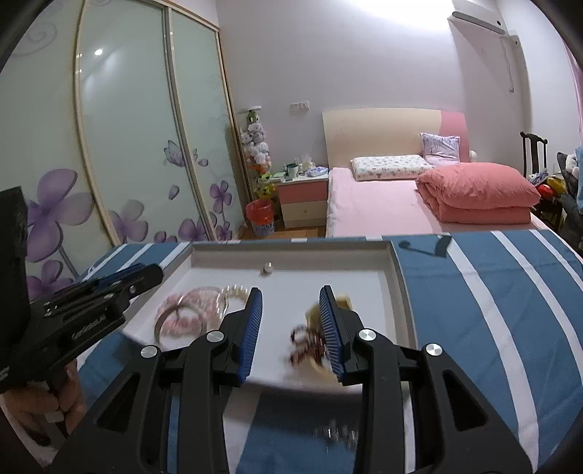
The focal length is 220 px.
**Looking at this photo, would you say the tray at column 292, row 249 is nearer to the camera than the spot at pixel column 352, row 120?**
yes

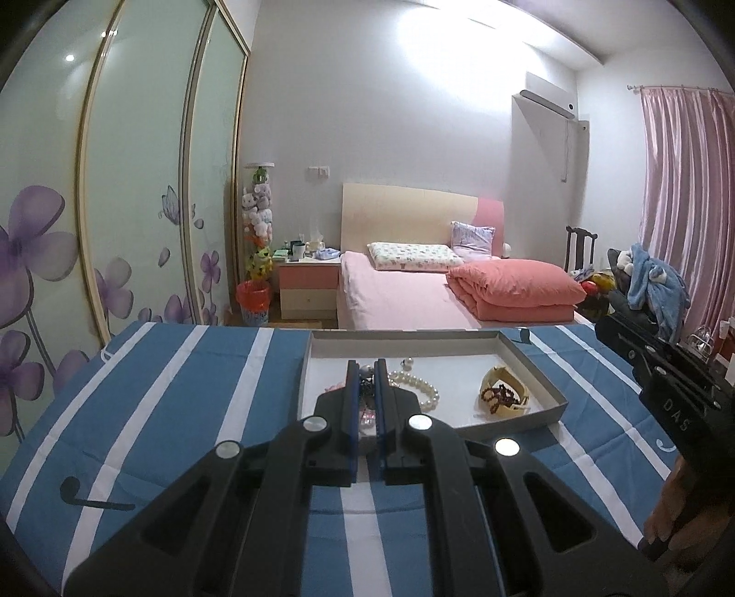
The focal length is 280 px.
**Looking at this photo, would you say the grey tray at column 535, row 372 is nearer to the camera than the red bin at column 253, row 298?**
yes

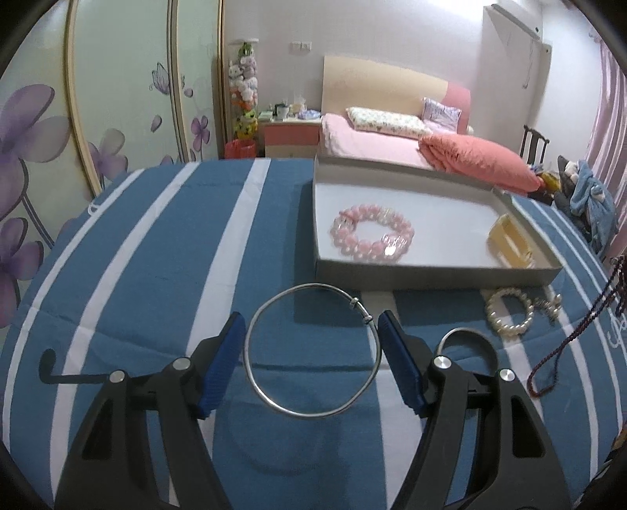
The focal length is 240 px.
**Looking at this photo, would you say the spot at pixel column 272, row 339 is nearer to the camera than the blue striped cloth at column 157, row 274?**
yes

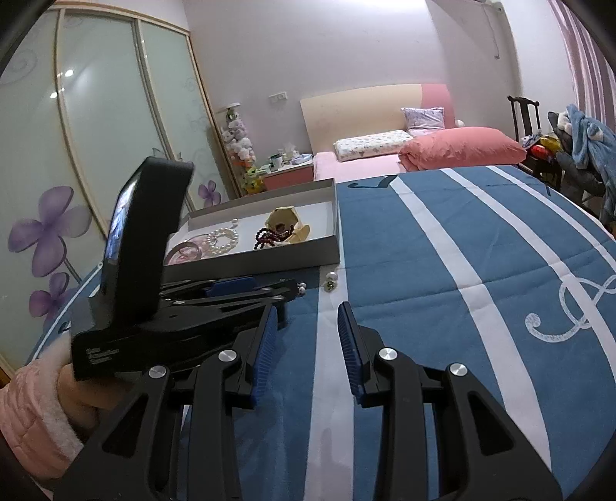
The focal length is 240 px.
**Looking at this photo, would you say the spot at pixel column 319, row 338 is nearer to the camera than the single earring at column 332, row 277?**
yes

